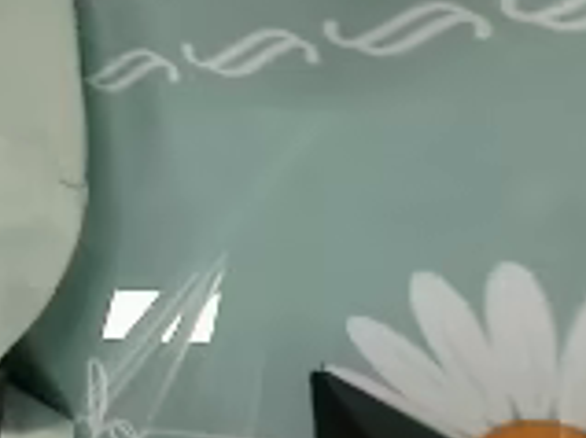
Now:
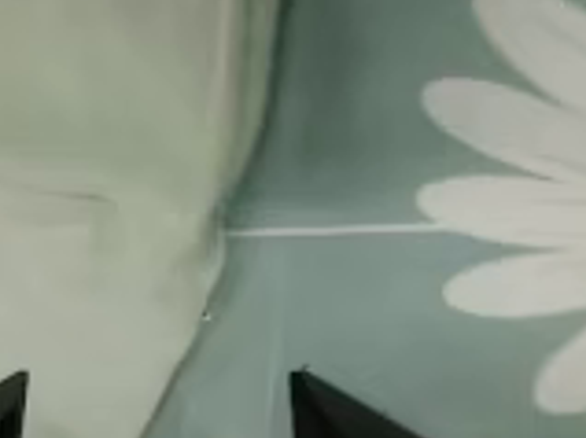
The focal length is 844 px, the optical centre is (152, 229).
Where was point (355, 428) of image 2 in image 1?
on the gripper
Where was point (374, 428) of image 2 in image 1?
on the gripper
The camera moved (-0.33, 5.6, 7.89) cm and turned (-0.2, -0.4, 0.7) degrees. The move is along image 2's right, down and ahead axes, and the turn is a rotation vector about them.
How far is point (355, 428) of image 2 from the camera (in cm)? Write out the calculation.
Same point in image 1: it moves with the camera, so can't triangulate
Depth by eye ≈ 15.9 cm
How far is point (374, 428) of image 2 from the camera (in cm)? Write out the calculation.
Same point in image 1: it moves with the camera, so can't triangulate
Depth by eye ≈ 15.9 cm
